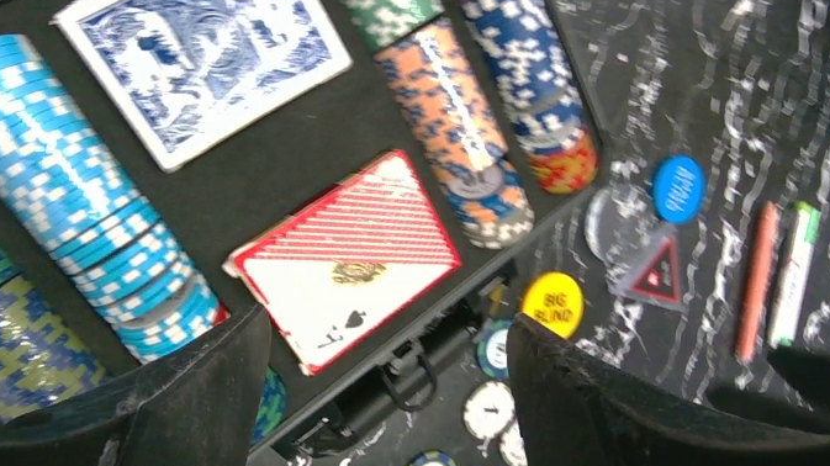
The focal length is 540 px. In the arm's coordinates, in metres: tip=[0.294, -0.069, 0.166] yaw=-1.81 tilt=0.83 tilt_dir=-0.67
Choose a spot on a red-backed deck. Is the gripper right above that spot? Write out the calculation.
Red-backed deck: at (354, 248)
Spot straight below the gripper: (299, 266)
Gap right in the image ≈ 0.025 m
Gap up in the image ≈ 0.007 m
Image right, in the arm's axes = (cos(yaw), sin(yaw)) = (cos(-1.81), sin(-1.81)) = (-0.237, -0.972)
Image up, in the arm's axes = (-sin(yaw), cos(yaw)) = (0.972, -0.237)
Move = gap right × image right + gap up × image up = 0.025 × (-0.237, -0.972) + 0.007 × (0.972, -0.237) = (0.001, -0.026) m
Goal = tip + move = (0.294, -0.069) + (0.001, -0.026) = (0.295, -0.095) m
Length of the move = √(0.001² + (-0.026)²) = 0.026 m
Lined up (within 0.02 m)? 0.026 ≥ 0.02, so no
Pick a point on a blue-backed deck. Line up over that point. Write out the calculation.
Blue-backed deck: at (204, 51)
Spot straight below the gripper: (299, 266)
Gap right in the image ≈ -0.035 m
Gap up in the image ≈ 0.087 m
Image right, in the arm's axes = (cos(yaw), sin(yaw)) = (cos(-1.81), sin(-1.81)) = (-0.237, -0.972)
Image up, in the arm's axes = (-sin(yaw), cos(yaw)) = (0.972, -0.237)
Move = gap right × image right + gap up × image up = -0.035 × (-0.237, -0.972) + 0.087 × (0.972, -0.237) = (0.093, 0.013) m
Goal = tip + move = (0.294, -0.069) + (0.093, 0.013) = (0.387, -0.056) m
Length of the move = √(0.093² + 0.013²) = 0.094 m
Lined up to begin with (within 0.02 m)? 0.094 ≥ 0.02, so no
